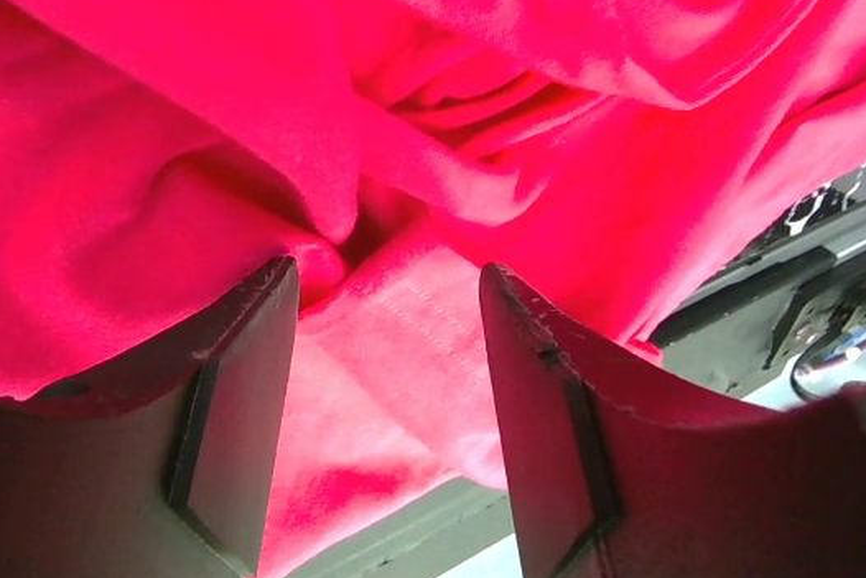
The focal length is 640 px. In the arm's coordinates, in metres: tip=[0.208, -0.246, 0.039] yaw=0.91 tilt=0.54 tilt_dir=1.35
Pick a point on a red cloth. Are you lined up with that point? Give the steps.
Red cloth: pixel (404, 41)
Where the gripper would land: (386, 274)
Error right in the picture ≈ 0.013 m
Error up in the picture ≈ 0.048 m
Picture right, in the arm's axes = (cos(yaw), sin(yaw)) = (cos(0.91), sin(0.91)) = (0.614, 0.790)
Picture up, in the arm's axes = (-sin(yaw), cos(yaw)) = (-0.790, 0.614)
Move = error right * picture right + error up * picture up = 0.013 * (0.614, 0.790) + 0.048 * (-0.790, 0.614) = (-0.030, 0.040) m
Goal = tip + move = (0.208, -0.246) + (-0.030, 0.040) = (0.178, -0.206) m
Distance to move = sqrt((-0.030)^2 + 0.040^2) = 0.050 m
Lined up (within 0.02 m)? 0.050 >= 0.02, so no
